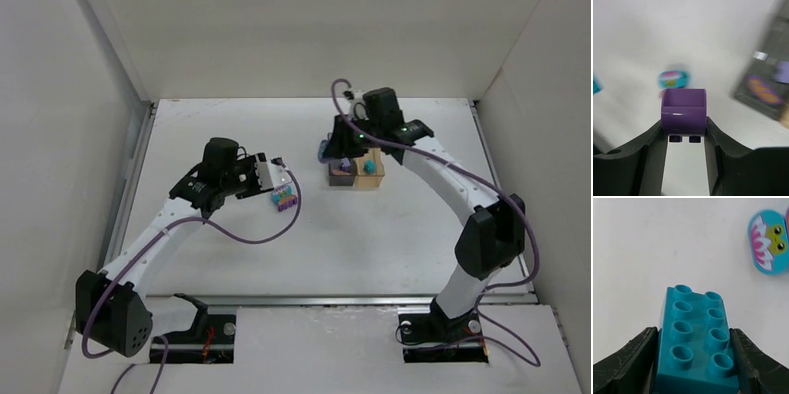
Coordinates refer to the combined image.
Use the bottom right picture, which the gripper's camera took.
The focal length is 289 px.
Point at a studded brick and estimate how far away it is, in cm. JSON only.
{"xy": [695, 365], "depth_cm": 10.9}
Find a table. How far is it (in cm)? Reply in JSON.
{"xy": [650, 210], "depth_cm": 39.6}
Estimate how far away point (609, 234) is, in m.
0.45
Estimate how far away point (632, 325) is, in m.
0.44
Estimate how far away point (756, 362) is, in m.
0.10
